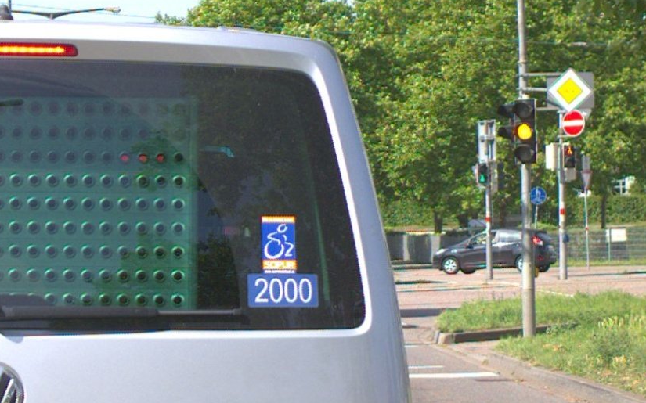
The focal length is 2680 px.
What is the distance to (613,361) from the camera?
26630 mm

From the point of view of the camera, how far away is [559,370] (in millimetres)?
27710

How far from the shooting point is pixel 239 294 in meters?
5.46

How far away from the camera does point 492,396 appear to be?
2532cm
